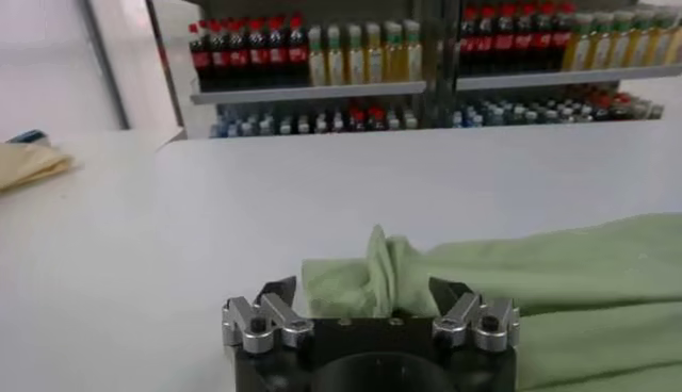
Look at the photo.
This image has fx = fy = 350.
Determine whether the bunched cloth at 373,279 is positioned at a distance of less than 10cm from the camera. No
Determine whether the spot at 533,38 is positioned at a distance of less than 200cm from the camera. Yes
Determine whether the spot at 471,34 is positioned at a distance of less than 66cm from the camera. No
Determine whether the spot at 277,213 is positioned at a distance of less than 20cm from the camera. No
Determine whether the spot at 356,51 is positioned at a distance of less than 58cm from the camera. No
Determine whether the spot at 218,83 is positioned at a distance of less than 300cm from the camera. Yes
